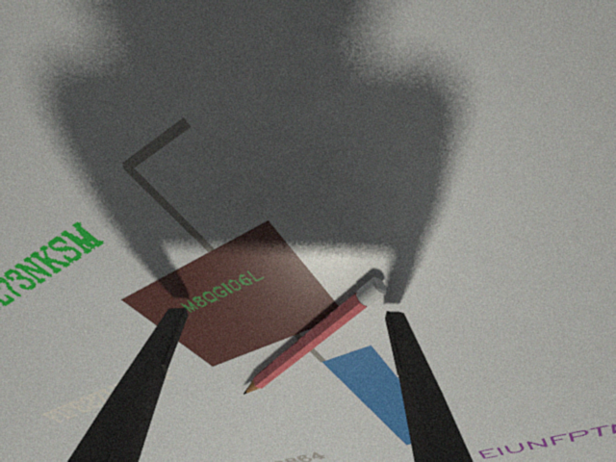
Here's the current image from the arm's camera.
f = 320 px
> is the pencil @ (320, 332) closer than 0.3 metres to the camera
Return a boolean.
True
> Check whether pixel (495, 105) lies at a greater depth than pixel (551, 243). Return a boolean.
False
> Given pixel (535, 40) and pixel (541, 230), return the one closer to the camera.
pixel (535, 40)
